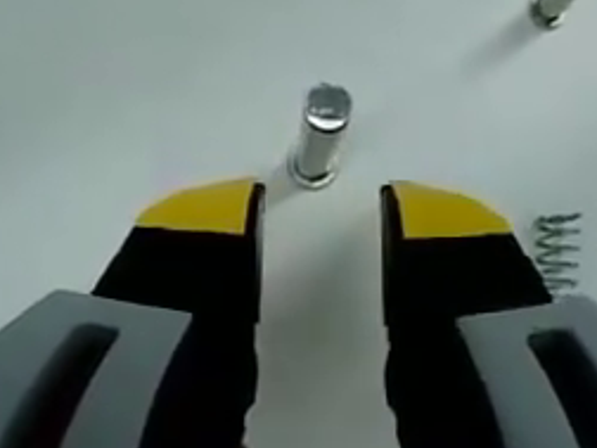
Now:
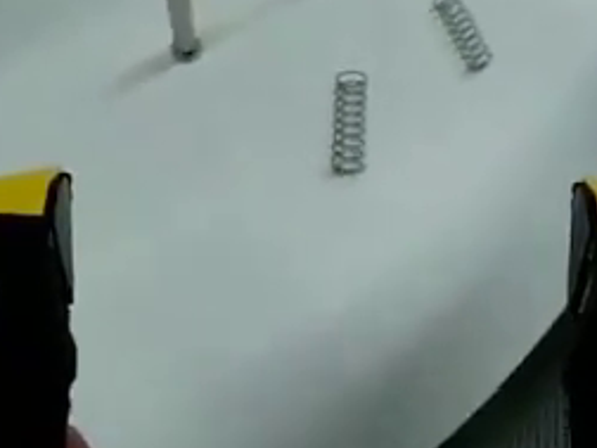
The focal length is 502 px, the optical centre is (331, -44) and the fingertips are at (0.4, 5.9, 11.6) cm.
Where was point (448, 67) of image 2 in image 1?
out of view
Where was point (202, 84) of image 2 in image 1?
[344, 215]
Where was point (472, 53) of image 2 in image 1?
out of view
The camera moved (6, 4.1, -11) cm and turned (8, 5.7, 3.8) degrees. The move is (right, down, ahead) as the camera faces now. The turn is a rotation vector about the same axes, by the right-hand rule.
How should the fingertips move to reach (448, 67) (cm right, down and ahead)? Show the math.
Same point in image 1: out of view, so can't triangulate
Depth by eye ~ 26.4 cm
Right of the camera ~ 6.4 cm
Down from the camera ~ 6.1 cm
Offset = (right, down, depth) - fingertips = (6.4, 6.1, 26.4) - (0.4, 5.9, 11.6) = (6.0, 0.2, 14.8) cm
Between the fingers? no
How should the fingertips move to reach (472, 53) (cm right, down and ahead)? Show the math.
Same point in image 1: out of view, so can't triangulate
Depth by eye ~ 27.1 cm
Right of the camera ~ 7.9 cm
Down from the camera ~ 5.5 cm
Offset = (right, down, depth) - fingertips = (7.9, 5.5, 27.1) - (0.4, 5.9, 11.6) = (7.5, -0.4, 15.5) cm
Between the fingers? no
